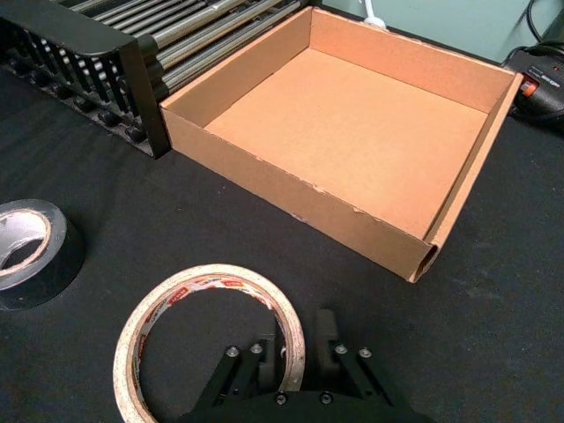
Q: what depth is the white tape near (212, 276) at
A: 19.6 centimeters.
Q: Find the depth of the surface at (367, 334).
A: 18.4 centimeters.
Q: The surface at (45, 316) — depth?
A: 18.7 centimeters.
Q: Relative to the camera, is the surface at (389, 293) farther off than the surface at (115, 131)? True or false?
A: False.
Q: closer to camera: the surface at (201, 165) or the surface at (185, 322)?
A: The surface at (185, 322).
Q: Along the viewing direction, how far away is the surface at (490, 313)?
A: 19.3 centimeters.
